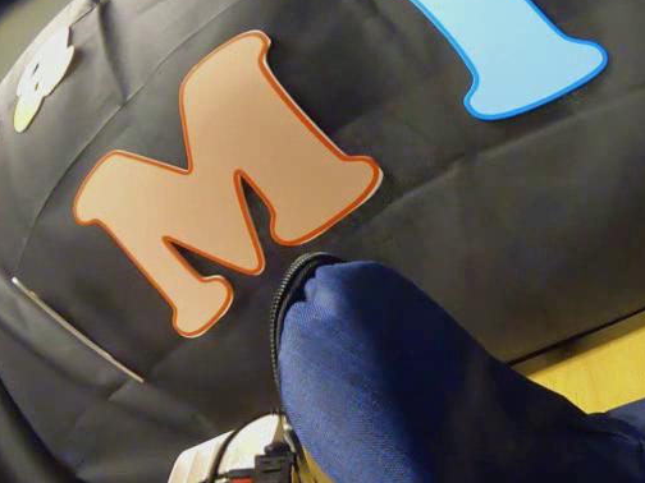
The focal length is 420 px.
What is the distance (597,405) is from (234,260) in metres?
0.466

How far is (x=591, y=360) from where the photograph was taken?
0.378 m

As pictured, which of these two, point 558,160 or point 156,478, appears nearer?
point 558,160

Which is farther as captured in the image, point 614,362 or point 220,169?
point 220,169

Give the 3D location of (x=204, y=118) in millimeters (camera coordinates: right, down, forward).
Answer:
(-158, -175, 477)

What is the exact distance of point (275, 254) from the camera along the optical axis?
1.630ft

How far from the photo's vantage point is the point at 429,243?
429 mm

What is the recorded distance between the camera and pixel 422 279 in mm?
444

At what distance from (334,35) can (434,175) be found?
0.736 ft

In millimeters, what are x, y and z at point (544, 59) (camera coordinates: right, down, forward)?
(192, -224, 338)

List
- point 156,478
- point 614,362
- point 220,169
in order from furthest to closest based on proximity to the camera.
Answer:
point 156,478 → point 220,169 → point 614,362

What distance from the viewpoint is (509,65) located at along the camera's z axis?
13.89 inches

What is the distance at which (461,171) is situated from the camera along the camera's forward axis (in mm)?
397

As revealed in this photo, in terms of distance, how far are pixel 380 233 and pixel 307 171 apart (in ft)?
0.373

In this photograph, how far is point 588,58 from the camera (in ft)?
1.047

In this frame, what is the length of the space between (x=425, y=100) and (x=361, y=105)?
0.067 meters

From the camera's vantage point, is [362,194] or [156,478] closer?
[362,194]

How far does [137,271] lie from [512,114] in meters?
0.527

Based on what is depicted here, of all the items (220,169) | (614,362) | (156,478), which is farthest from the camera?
(156,478)

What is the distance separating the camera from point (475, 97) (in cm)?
37.3

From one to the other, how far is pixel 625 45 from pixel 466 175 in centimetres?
24.2

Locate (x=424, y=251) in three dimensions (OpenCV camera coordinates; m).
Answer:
(0.109, 0.011, 0.433)

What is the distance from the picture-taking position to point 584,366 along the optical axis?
1.248ft
